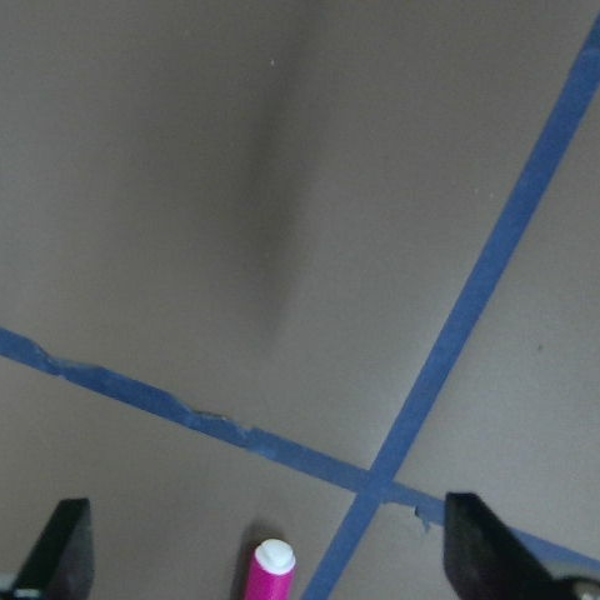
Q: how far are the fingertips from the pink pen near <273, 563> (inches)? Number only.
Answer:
2.6
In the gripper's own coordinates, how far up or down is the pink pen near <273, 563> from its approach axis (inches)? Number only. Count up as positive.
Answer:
-1.7
